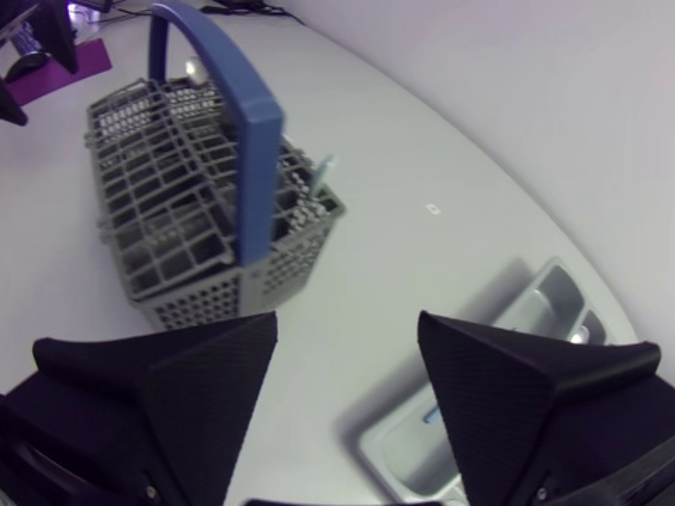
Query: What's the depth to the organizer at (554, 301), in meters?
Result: 0.379
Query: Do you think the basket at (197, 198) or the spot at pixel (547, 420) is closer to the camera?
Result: spot at pixel (547, 420)
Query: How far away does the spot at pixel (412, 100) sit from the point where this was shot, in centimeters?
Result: 61.9
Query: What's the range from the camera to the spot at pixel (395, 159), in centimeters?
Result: 47.2
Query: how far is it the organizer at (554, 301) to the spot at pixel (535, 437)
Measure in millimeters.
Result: 432
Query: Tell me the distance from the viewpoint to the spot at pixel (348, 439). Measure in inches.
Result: 9.4
